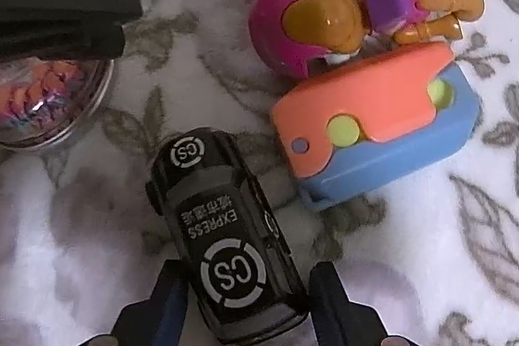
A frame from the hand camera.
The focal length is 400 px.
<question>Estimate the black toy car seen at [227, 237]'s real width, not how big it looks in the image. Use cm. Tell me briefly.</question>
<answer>Close to 3.1 cm.</answer>
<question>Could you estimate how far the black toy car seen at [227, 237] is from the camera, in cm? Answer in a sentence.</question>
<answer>The black toy car seen at [227, 237] sits about 11.4 cm away.</answer>
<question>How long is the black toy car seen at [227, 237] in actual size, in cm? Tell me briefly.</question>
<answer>close to 6.9 cm</answer>
